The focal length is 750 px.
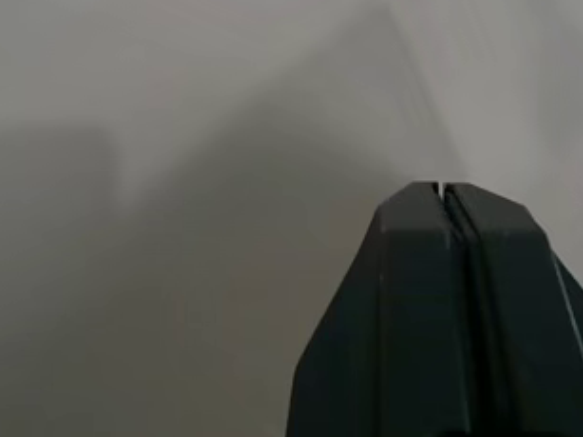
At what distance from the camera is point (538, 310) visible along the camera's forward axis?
6.4cm

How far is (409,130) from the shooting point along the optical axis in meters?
0.174

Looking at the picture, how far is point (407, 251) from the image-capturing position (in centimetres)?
7.2

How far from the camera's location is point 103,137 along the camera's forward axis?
0.116m

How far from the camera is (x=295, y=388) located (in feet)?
0.221

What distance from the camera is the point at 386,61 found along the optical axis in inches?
7.13
